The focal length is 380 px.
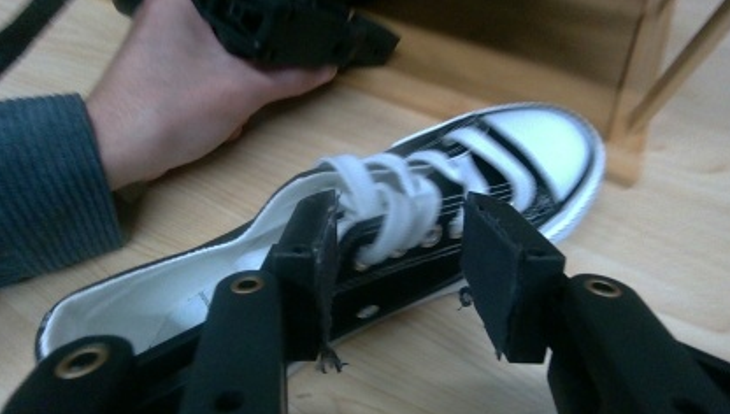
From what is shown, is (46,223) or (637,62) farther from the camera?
(637,62)

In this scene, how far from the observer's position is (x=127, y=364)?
0.180 ft

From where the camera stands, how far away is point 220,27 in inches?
6.63

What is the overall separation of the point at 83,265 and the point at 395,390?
0.582ft

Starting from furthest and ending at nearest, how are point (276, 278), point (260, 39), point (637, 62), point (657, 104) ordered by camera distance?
point (637, 62) → point (657, 104) → point (260, 39) → point (276, 278)

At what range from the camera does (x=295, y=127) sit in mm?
253

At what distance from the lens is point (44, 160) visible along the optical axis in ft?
0.52

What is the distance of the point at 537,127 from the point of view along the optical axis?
188 millimetres

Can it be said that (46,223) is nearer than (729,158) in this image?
Yes

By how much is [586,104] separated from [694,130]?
0.07 metres

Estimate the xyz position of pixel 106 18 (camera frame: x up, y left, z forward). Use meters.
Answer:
(0.162, 0.222, 0.323)

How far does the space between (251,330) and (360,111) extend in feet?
0.72

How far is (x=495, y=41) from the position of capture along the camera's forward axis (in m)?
0.29

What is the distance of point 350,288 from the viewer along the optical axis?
5.67 inches

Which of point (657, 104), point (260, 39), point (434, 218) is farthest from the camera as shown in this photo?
point (657, 104)

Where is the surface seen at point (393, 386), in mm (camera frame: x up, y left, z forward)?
(-81, -13, 172)

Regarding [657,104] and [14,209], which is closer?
[14,209]

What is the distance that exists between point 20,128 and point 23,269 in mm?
69

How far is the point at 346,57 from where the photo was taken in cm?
22.1

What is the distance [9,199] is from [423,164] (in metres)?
0.17

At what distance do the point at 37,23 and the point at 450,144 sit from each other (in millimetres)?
193

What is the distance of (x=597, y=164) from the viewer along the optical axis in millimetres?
184

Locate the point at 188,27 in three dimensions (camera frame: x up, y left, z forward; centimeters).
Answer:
(8.7, 8.6, 18.3)
